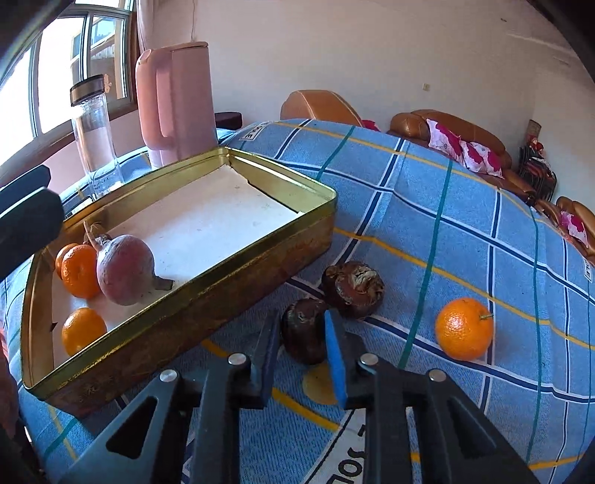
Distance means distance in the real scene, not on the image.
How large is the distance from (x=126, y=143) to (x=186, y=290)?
1.985 meters

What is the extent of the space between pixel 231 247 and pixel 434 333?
0.599 ft

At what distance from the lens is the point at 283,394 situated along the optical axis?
0.113 metres

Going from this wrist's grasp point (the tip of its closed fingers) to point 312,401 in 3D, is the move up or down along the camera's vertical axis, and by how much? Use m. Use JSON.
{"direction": "down", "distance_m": 0.046}

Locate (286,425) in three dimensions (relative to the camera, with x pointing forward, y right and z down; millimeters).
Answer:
(100, -7, 92)

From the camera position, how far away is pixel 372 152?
28.1cm

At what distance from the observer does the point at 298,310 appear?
0.124m

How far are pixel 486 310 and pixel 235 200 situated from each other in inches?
10.34

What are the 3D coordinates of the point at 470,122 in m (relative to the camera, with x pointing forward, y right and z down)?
(2.007, 2.279, -1.783)

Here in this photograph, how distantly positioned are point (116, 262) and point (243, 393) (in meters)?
0.122

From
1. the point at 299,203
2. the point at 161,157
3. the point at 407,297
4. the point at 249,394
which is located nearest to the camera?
the point at 249,394

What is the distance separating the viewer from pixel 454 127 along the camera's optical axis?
73.23 inches

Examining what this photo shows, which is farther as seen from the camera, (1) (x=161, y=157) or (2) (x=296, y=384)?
(1) (x=161, y=157)

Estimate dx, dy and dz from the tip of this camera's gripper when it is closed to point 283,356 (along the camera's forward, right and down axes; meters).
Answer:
(0.001, -0.012, 0.025)

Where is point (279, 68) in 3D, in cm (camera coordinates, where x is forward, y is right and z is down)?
(166.9, -20.8, -183.8)

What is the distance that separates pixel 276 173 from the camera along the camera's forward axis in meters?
0.229

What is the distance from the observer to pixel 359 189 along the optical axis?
250 millimetres

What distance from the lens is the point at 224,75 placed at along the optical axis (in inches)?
64.56

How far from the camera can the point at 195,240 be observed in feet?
0.656

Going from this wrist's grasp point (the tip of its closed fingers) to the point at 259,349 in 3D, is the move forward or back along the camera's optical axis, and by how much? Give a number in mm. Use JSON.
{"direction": "back", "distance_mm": 45}

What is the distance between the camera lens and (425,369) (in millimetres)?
123

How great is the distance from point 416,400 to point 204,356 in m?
0.123

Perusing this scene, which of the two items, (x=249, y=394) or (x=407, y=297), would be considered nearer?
(x=249, y=394)

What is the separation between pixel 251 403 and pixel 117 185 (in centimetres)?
39.0

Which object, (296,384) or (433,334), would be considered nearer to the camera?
(296,384)

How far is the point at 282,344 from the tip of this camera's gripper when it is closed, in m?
0.023

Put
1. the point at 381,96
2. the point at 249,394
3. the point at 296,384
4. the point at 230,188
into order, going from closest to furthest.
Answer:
the point at 249,394, the point at 296,384, the point at 230,188, the point at 381,96
